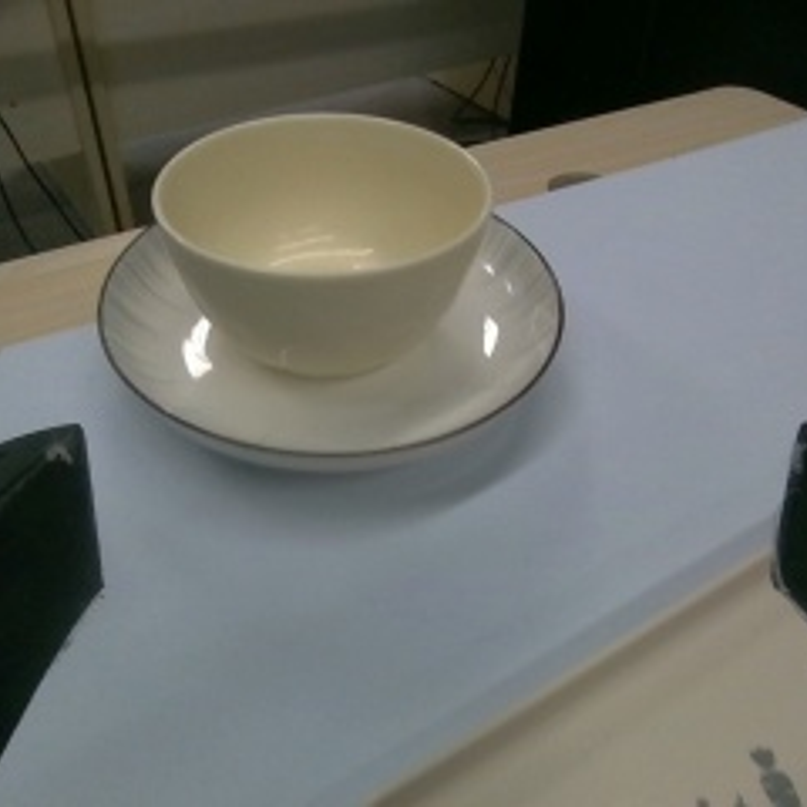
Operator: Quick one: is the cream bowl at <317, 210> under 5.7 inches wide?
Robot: yep
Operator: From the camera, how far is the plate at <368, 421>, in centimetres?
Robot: approximately 26.9 centimetres
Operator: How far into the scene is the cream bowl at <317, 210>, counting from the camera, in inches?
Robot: approximately 12.5 inches
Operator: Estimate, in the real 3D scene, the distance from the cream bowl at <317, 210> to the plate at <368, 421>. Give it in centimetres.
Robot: approximately 10.4 centimetres
